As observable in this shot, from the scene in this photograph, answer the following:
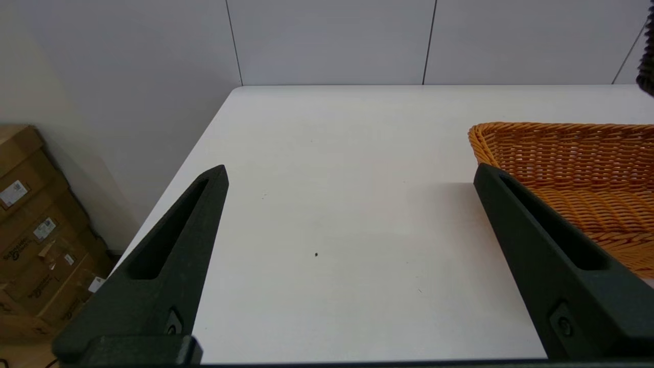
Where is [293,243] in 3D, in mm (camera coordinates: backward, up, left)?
(-380, -63, 45)

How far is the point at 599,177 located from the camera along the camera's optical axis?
422 millimetres

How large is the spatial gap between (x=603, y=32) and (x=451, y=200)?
55.3cm

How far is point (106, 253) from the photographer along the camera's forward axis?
1210 mm

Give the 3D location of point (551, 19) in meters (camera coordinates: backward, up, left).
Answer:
(-0.641, 0.332, -0.431)

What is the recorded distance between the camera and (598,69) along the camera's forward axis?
70.1 centimetres

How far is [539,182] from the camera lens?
0.429m

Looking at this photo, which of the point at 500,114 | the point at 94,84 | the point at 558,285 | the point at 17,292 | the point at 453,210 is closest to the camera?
the point at 558,285

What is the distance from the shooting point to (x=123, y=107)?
0.779m

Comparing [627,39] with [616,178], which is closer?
[616,178]

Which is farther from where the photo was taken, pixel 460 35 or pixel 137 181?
pixel 137 181

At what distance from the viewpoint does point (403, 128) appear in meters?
0.584

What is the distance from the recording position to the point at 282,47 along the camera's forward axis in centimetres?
68.7

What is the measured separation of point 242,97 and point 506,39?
0.557 meters

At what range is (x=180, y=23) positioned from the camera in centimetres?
65.5

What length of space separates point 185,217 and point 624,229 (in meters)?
0.462

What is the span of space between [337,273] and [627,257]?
0.846 ft
